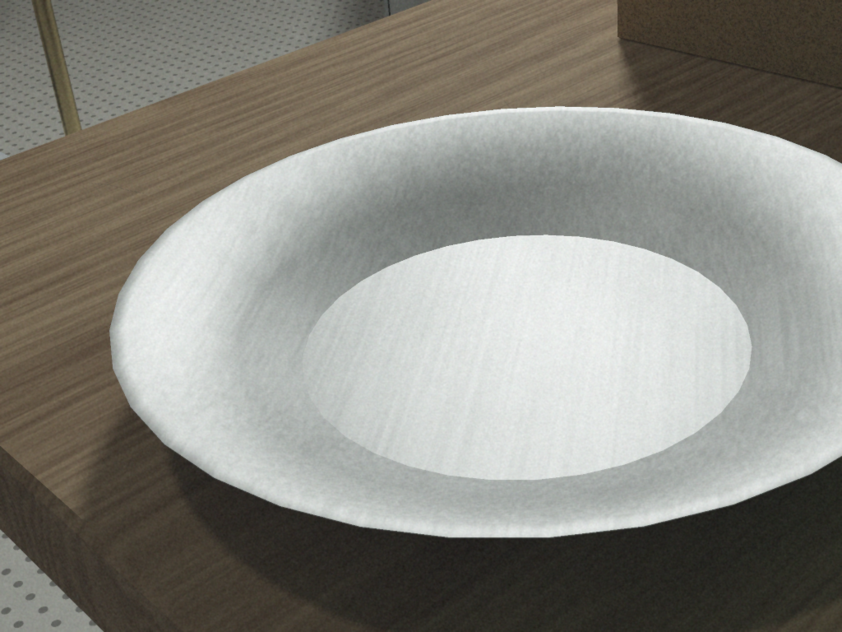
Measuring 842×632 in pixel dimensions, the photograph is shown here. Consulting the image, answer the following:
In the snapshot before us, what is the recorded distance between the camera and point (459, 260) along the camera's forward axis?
0.309 meters

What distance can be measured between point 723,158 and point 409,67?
0.492ft

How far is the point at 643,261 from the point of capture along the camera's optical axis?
0.301 m

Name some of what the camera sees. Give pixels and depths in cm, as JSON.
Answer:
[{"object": "plate", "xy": [501, 323], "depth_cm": 28.3}]

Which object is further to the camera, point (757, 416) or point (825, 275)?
point (825, 275)

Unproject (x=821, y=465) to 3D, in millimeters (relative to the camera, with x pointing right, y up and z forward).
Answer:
(63, -23, 204)

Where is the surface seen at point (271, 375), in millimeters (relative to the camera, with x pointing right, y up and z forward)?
(-31, -12, 267)

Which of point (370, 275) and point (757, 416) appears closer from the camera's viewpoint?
point (757, 416)

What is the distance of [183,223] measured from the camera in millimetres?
297

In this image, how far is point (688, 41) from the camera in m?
0.418

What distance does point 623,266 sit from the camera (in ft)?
0.982

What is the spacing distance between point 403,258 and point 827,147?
0.126 meters

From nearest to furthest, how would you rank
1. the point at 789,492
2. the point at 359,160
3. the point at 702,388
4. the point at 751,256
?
the point at 789,492 → the point at 702,388 → the point at 751,256 → the point at 359,160

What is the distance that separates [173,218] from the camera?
351 mm

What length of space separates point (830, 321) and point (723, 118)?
0.130 meters

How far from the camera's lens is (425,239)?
316mm

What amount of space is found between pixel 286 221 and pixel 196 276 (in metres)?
0.033

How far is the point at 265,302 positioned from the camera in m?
0.289
